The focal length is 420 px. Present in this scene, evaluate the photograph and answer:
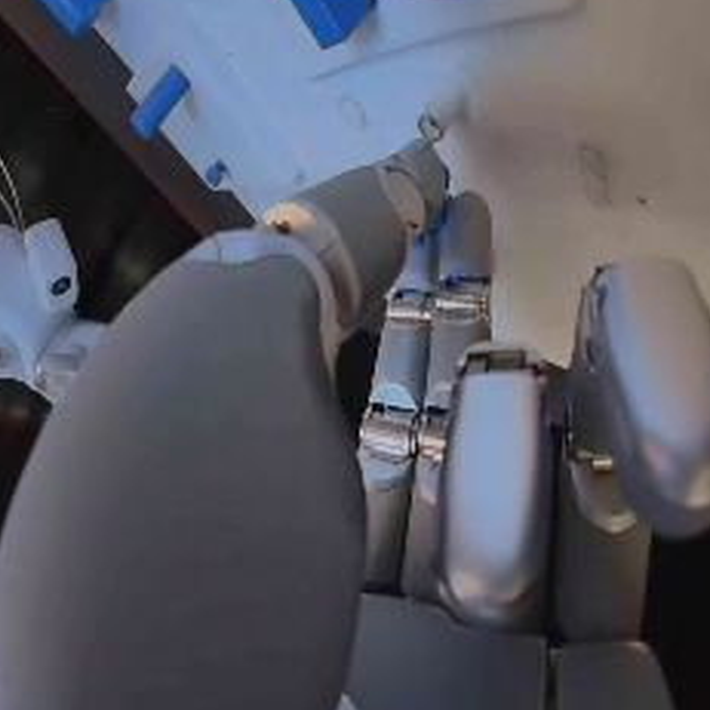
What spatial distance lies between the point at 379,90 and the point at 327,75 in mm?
25

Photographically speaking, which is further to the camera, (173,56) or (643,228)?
(173,56)

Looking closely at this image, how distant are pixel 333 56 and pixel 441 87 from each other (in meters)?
0.04

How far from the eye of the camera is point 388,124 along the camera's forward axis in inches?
6.26

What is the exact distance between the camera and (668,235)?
10.8cm

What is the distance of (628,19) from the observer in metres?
0.07

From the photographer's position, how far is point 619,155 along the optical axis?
0.10 meters

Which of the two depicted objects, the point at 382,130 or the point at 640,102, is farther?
the point at 382,130

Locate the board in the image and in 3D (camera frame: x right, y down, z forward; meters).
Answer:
(659, 72), at (0.074, -0.053, 0.078)

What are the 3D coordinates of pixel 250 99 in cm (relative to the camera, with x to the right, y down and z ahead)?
(-5.5, -11.1, 20.8)

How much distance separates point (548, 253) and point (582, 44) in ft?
0.25

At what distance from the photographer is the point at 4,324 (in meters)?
0.24

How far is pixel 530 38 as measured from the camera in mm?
95

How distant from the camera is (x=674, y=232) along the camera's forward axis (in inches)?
4.18

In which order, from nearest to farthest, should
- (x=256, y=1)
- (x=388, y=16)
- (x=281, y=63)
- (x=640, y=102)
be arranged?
(x=640, y=102) → (x=388, y=16) → (x=256, y=1) → (x=281, y=63)

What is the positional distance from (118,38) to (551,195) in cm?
30.1

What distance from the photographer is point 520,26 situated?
0.308 feet

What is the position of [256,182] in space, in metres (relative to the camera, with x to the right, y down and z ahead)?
(-0.068, -0.096, 0.279)
